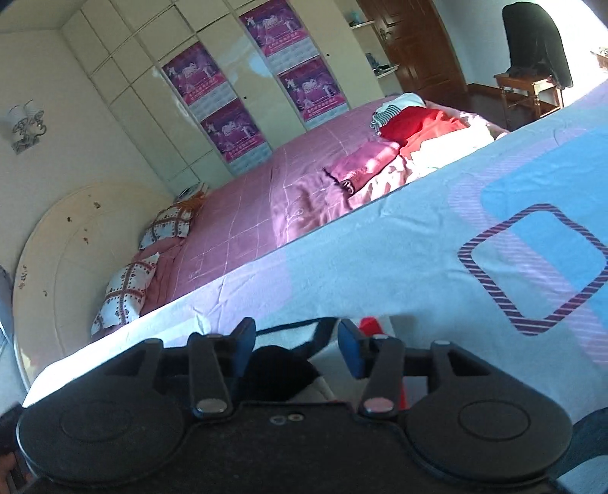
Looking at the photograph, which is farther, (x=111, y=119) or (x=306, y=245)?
(x=111, y=119)

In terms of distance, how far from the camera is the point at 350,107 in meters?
2.20

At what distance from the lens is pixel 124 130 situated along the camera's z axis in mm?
2089

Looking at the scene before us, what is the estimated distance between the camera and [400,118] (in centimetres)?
106.5

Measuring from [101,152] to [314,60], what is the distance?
1886mm

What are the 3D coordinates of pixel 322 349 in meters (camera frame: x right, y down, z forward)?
(0.018, 0.063, 0.199)

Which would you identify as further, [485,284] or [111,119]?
[111,119]

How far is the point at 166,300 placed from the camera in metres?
1.17

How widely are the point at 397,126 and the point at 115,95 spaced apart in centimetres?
243.2

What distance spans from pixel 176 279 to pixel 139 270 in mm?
190

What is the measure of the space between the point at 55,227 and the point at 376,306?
166.3cm

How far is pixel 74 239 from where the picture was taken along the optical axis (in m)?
1.24

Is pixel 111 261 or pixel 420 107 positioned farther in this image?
pixel 111 261

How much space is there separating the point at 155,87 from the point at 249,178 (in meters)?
1.34

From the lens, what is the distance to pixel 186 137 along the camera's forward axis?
2.24 m

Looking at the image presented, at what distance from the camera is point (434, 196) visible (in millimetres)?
271

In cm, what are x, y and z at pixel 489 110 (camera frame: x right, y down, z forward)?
(177.7, -140.3, 190.4)

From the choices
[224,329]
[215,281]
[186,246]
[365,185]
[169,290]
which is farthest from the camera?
[186,246]

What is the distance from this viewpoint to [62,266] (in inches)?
43.39

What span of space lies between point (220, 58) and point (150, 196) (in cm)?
130.9

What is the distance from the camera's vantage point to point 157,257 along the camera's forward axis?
132.3cm

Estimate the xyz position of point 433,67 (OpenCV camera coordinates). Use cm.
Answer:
(149.1, -213.2, 231.7)

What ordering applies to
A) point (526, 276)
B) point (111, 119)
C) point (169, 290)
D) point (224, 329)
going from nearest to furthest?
point (526, 276)
point (224, 329)
point (169, 290)
point (111, 119)
